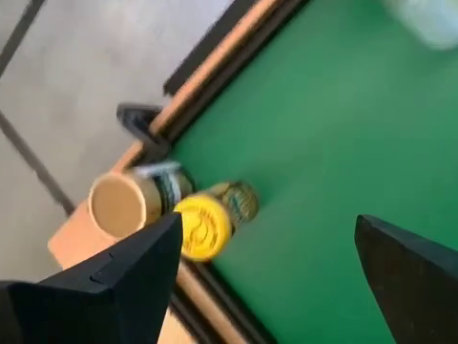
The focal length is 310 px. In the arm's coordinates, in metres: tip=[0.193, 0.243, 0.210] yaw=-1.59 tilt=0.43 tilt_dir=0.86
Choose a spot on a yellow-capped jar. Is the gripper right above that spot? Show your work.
Yellow-capped jar: pixel (202, 225)
Spot straight below the gripper: (315, 177)
Offset right in the image ≈ -0.072 m
Offset up in the image ≈ -0.028 m
Image right, in the arm's axes = (cos(yaw), sin(yaw)) = (cos(-1.59), sin(-1.59)) = (-0.019, -1.000)
Image up, in the arm's axes = (-sin(yaw), cos(yaw)) = (1.000, -0.019)
Move = offset right × image right + offset up × image up = -0.072 × (-0.019, -1.000) + (-0.028) × (1.000, -0.019) = (-0.027, 0.073) m
New position = tip + move = (0.193, 0.243) + (-0.027, 0.073) = (0.166, 0.316) m
Distance to move = √((-0.027)² + 0.073²) = 0.078 m
Lined up (within 0.02 m)? 0.078 ≥ 0.02, so no
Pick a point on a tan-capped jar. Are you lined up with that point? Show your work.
Tan-capped jar: pixel (121, 203)
Spot straight below the gripper: (315, 177)
Offset right in the image ≈ -0.143 m
Offset up in the image ≈ -0.016 m
Image right, in the arm's axes = (cos(yaw), sin(yaw)) = (cos(-1.59), sin(-1.59)) = (-0.019, -1.000)
Image up, in the arm's axes = (-sin(yaw), cos(yaw)) = (1.000, -0.019)
Move = offset right × image right + offset up × image up = -0.143 × (-0.019, -1.000) + (-0.016) × (1.000, -0.019) = (-0.013, 0.143) m
New position = tip + move = (0.193, 0.243) + (-0.013, 0.143) = (0.180, 0.386) m
Distance to move = √((-0.013)² + 0.143²) = 0.144 m
Lined up (within 0.02 m)? 0.144 ≥ 0.02, so no
